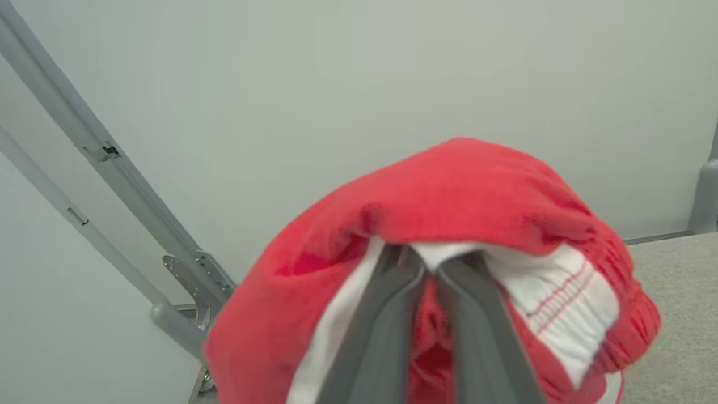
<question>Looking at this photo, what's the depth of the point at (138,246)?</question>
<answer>754 mm</answer>
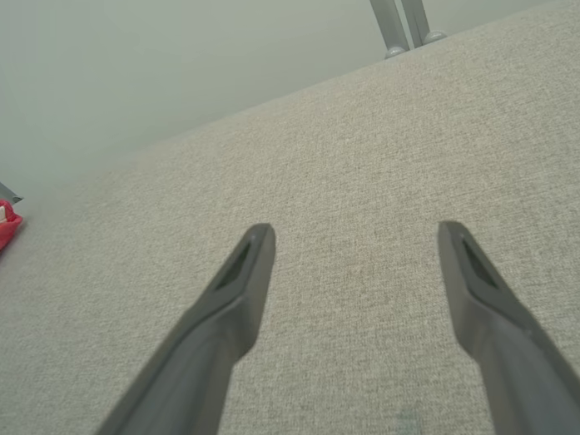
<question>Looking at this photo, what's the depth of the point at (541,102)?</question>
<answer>236 mm</answer>
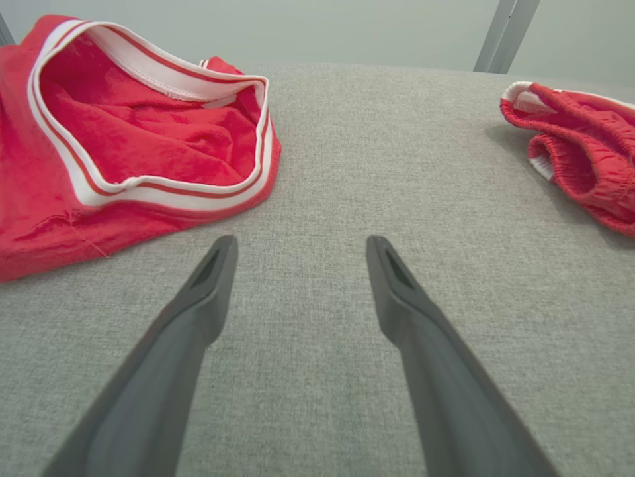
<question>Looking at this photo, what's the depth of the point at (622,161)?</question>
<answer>179 mm</answer>
